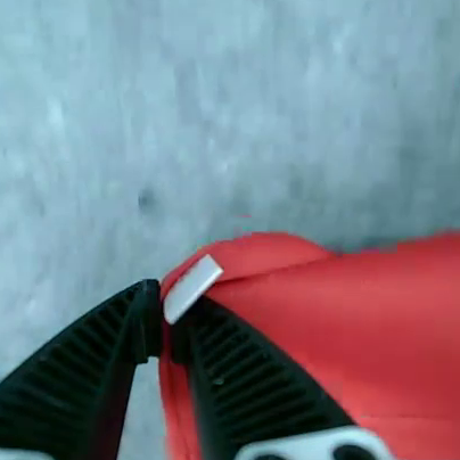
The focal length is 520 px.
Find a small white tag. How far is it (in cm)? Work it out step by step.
Pixel: (205, 271)
Edge pixels: (164, 313), (216, 262)
Apparent size = √((216 − 164)² + (313 − 262)²) = 73 px
True size ≈ 1.7 cm
Distance = focal length × true size ÷ apparent size = 520 × 1.7 ÷ 73 = 12.1 cm
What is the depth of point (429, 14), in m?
0.134
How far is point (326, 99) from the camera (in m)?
0.144
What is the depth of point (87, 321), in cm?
11.3
